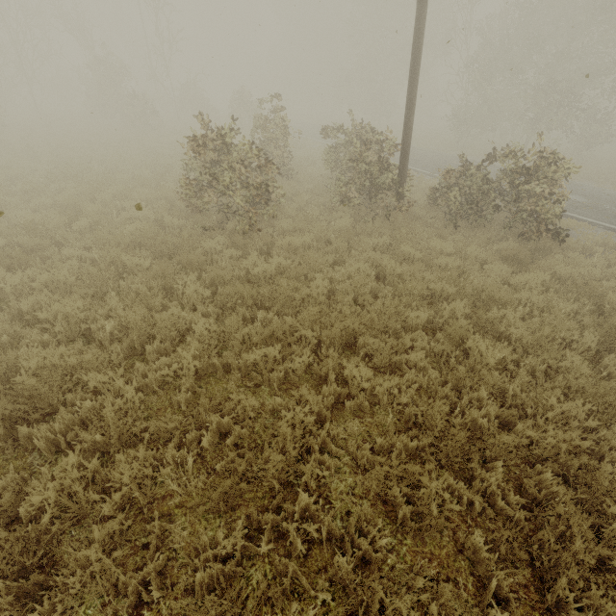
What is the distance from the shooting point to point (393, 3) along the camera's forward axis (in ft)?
98.0

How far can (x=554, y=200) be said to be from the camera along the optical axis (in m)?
8.40

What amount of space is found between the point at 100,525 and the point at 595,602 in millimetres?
4429

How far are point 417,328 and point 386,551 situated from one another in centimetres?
366

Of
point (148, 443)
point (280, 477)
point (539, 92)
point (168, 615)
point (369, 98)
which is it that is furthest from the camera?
point (369, 98)

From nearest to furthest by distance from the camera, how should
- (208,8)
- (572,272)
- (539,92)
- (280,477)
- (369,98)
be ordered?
1. (280,477)
2. (572,272)
3. (539,92)
4. (369,98)
5. (208,8)

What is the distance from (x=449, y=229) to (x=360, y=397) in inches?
297

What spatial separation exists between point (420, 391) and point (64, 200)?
10787 mm

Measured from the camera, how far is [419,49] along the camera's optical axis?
756cm

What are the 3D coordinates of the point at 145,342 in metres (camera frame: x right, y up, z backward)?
(-2.80, -0.59, -5.32)

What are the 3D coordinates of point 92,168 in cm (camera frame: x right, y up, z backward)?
(-860, 556, -1231)

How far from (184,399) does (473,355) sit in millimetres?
4457

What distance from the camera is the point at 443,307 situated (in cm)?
585

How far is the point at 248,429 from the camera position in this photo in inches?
159

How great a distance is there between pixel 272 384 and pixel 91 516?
2470 mm

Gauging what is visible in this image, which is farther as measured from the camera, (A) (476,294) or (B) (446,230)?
(B) (446,230)

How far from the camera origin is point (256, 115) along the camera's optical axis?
11.9 metres

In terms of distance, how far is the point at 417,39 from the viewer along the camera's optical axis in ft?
24.5

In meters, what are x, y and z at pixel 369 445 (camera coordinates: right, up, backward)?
(0.80, -1.78, -4.01)

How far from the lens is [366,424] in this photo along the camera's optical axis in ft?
13.9

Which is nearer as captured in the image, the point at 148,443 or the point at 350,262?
the point at 148,443

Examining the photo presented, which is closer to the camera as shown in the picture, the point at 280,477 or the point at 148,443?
the point at 280,477
